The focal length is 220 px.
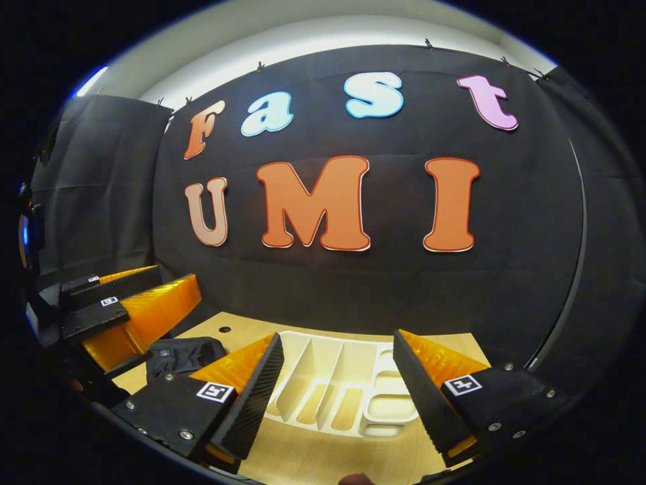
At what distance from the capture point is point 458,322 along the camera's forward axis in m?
0.560

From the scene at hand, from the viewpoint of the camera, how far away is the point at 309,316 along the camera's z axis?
71.3 cm

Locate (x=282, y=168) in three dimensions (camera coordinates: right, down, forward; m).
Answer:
(-0.117, -0.243, 0.586)

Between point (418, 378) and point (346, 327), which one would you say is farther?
point (346, 327)

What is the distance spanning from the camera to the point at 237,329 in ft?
2.422

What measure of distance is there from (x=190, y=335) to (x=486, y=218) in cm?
109.7

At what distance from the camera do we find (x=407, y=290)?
0.580 metres

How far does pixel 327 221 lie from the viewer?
58.6cm

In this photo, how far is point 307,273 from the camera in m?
0.654

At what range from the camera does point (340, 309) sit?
0.662m

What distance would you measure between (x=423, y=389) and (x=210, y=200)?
2.735ft

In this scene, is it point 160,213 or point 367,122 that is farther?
point 160,213

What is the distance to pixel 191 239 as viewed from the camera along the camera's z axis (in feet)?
2.604

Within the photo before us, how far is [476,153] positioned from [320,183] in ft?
1.459

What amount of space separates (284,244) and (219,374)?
0.571m

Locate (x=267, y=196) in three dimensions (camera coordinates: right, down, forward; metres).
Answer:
(-0.168, -0.158, 0.622)

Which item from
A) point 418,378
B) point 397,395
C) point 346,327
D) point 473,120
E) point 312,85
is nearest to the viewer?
point 418,378

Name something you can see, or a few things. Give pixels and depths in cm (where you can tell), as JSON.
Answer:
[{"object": "white slotted plastic bookshelf", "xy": [341, 384], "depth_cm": 43.0}, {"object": "light wooden table", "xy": [328, 458]}, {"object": "black fabric schoolbag", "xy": [182, 356], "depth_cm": 44.6}]
